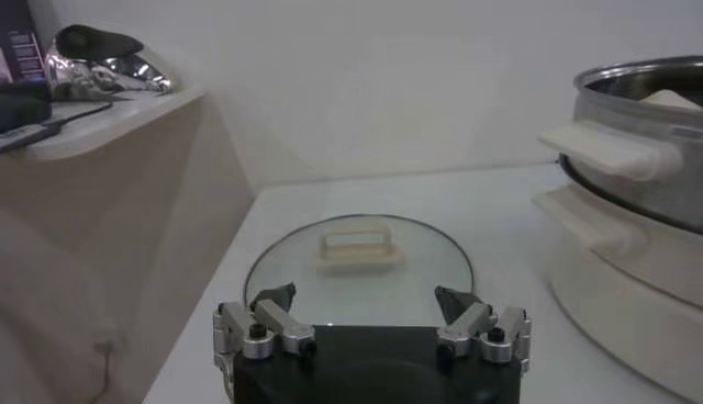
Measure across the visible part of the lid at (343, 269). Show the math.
True size ≈ 28.3 cm
Edges: (252, 268), (472, 271)
Size in pixels = √((472 - 252)² + (271 - 268)²) = 220 px
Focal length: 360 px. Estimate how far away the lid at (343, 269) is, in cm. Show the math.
Distance = focal length · true size / size in pixels = 360 · 28.3 / 220 = 46.3 cm
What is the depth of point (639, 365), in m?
0.292
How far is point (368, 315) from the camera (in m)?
0.395
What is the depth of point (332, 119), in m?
0.667
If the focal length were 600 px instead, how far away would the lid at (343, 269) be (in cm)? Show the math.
Distance = focal length · true size / size in pixels = 600 · 28.3 / 220 = 77.2 cm
